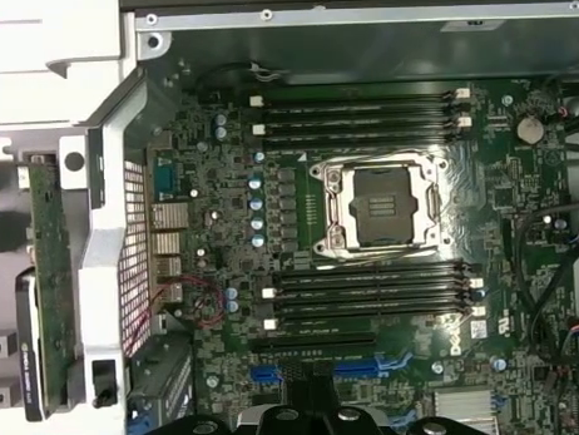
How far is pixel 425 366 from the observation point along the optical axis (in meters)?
0.37

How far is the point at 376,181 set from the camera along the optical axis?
0.36 meters

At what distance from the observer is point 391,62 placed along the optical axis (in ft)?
1.03

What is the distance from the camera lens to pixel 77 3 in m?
0.20

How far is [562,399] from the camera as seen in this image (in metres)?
0.37

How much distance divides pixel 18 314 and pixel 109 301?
124 millimetres

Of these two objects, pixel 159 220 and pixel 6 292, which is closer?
pixel 159 220

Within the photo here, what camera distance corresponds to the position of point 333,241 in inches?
14.11

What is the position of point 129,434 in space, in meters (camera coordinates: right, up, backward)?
(-0.076, -0.103, -0.236)

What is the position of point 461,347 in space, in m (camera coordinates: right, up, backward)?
(0.127, -0.096, -0.369)

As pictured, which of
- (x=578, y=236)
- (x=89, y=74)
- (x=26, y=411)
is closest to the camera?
(x=89, y=74)

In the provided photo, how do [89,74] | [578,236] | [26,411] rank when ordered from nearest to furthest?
1. [89,74]
2. [26,411]
3. [578,236]

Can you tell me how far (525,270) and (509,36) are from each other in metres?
0.18

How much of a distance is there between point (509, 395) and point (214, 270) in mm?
236

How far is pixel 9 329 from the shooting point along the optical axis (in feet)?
1.19

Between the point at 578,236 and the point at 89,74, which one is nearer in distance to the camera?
the point at 89,74

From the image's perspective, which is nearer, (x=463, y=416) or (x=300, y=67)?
(x=300, y=67)

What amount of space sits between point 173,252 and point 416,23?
0.680ft

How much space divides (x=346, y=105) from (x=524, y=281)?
7.14 inches

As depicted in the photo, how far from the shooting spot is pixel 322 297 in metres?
0.36

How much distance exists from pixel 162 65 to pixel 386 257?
206mm

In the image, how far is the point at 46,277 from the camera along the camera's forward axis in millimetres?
306

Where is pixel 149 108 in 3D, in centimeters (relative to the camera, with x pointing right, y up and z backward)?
(-7.2, 5.6, -25.1)
